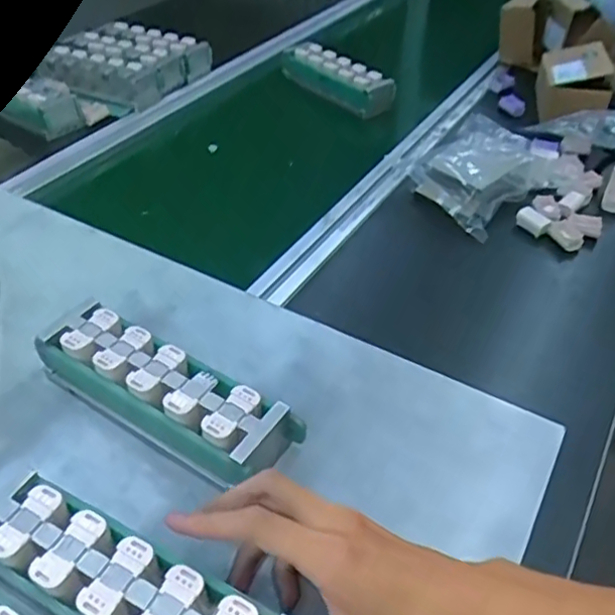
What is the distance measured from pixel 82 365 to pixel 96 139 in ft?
1.710

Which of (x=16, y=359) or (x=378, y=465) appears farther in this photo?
(x=16, y=359)

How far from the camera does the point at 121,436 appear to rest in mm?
456

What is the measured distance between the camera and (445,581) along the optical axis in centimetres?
31.5

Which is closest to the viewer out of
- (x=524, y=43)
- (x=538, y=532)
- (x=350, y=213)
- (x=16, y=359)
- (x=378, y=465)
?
(x=378, y=465)

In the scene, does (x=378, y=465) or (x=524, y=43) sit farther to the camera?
(x=524, y=43)

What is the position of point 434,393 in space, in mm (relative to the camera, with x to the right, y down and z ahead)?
(97, 66, 478)

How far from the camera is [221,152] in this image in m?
0.843

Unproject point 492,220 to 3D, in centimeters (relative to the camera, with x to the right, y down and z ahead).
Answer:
(20.3, -9.6, 68.1)

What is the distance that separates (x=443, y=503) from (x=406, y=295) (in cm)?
31.0

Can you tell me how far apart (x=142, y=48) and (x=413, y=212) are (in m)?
0.534

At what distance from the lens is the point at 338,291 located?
0.716m

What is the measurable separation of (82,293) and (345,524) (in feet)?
1.096

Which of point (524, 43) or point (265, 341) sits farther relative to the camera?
point (524, 43)

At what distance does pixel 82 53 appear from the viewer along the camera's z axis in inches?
36.84

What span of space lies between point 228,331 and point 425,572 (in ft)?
0.897

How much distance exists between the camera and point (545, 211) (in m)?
0.699

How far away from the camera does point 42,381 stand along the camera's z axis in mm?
487

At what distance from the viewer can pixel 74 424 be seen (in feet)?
1.521

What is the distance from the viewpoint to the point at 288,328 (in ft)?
1.740

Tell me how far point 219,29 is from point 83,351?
133.9cm

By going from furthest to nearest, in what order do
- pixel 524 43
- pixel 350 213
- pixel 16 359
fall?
1. pixel 524 43
2. pixel 350 213
3. pixel 16 359

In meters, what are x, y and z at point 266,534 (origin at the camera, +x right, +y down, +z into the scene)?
(-0.021, 0.116, 0.316)
